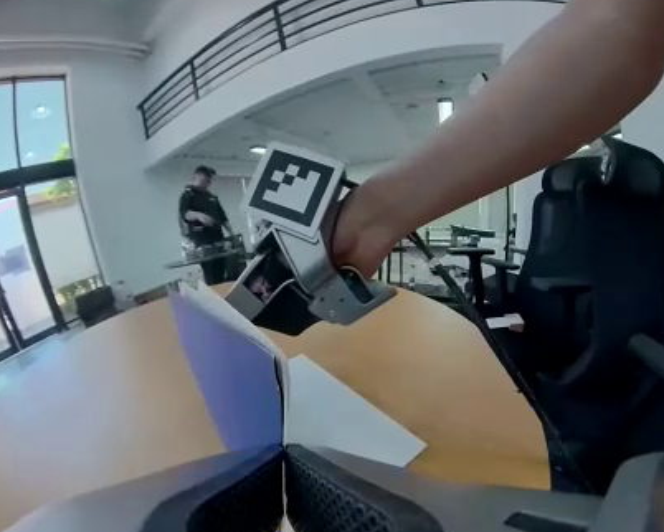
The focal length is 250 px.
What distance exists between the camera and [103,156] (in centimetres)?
290.1

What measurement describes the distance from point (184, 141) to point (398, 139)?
410.7cm

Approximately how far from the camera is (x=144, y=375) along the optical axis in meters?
0.290

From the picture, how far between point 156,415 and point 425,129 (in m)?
5.576

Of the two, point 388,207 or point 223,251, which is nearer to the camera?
point 388,207

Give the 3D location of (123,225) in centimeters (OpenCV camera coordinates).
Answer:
(-329.6, -83.9, 323.5)

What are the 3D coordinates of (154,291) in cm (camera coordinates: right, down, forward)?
(-305.3, 32.6, 363.2)

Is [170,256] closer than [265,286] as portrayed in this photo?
No

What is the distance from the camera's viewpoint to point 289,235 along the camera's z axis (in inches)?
8.33

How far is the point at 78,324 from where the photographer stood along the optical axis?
257.4 centimetres

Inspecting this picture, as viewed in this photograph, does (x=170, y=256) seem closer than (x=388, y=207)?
No

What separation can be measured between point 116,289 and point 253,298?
4172 mm

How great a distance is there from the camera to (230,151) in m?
4.647

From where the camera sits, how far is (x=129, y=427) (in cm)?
19.1

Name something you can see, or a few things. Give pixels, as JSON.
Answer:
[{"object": "white page", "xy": [347, 418]}]

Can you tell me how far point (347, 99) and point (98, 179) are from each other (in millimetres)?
3817

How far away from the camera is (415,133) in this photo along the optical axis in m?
4.807

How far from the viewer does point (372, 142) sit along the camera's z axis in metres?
5.407
